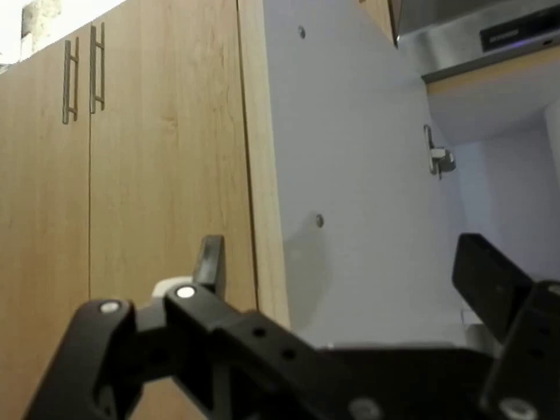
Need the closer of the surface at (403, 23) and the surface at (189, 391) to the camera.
The surface at (189, 391).
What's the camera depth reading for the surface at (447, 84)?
Around 594 mm.
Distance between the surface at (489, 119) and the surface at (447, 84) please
Around 151 mm.
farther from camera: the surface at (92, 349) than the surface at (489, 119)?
Nope.
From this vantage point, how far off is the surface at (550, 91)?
Around 617 mm.
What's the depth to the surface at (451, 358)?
Around 95 mm.
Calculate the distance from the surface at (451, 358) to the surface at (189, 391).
Around 64 mm.
